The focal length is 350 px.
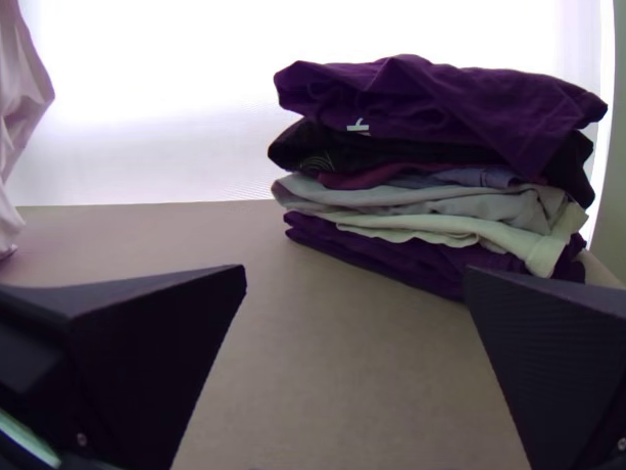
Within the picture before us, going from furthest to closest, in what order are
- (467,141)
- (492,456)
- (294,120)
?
(294,120) > (467,141) > (492,456)

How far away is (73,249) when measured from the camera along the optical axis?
45.9 cm

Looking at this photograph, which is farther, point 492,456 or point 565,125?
point 565,125

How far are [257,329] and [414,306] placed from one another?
0.14 meters

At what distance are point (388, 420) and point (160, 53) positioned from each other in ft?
2.22

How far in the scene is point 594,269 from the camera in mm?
285

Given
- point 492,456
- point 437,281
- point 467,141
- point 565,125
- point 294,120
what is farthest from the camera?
point 294,120

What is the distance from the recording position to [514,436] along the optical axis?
16.5 centimetres

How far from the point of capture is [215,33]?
54.1 centimetres

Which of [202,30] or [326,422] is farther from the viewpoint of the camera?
[202,30]

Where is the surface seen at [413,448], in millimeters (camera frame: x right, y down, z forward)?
(55, 132, 179)

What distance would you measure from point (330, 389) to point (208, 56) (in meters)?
0.58

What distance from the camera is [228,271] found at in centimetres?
9.7

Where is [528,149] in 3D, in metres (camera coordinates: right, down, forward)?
(0.145, -0.055, 0.200)

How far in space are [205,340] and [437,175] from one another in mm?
257

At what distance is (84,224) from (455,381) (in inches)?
24.71

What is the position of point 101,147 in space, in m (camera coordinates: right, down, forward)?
(-0.474, -0.172, 0.658)

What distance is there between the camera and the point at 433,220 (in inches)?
11.01

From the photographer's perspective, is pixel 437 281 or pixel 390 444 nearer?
pixel 390 444

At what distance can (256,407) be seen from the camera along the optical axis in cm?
22.2

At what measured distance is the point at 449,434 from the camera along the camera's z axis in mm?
182

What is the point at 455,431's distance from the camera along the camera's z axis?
182 mm

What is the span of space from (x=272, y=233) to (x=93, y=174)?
522 mm
